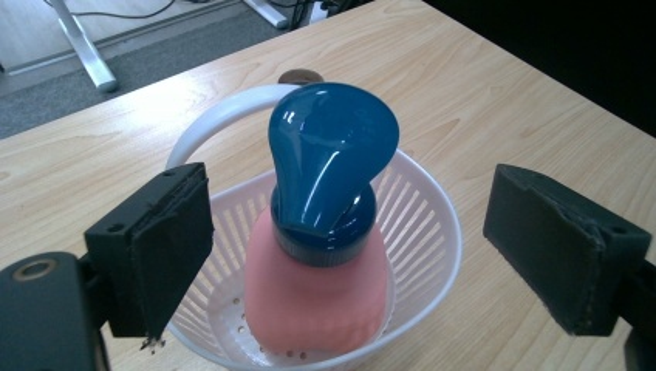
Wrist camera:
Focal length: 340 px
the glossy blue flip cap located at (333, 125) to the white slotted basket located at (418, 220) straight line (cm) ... 12.2
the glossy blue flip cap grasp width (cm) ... 2.7
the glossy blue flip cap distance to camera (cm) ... 7.8
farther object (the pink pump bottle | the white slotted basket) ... white slotted basket
